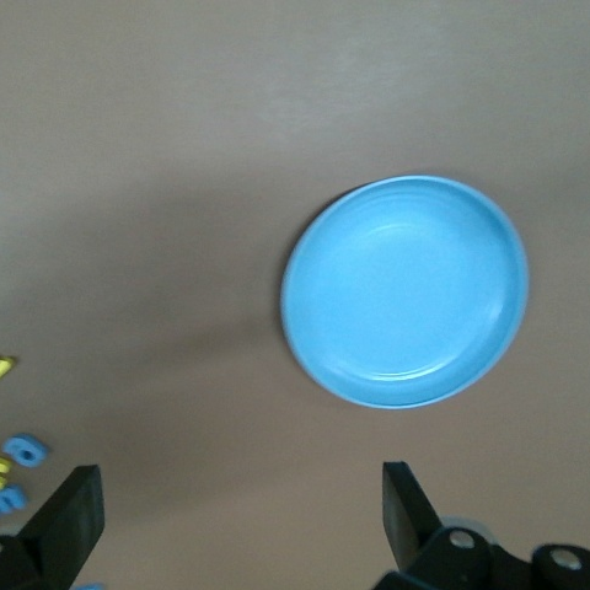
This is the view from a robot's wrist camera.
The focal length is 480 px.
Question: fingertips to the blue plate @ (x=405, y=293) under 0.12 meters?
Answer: no

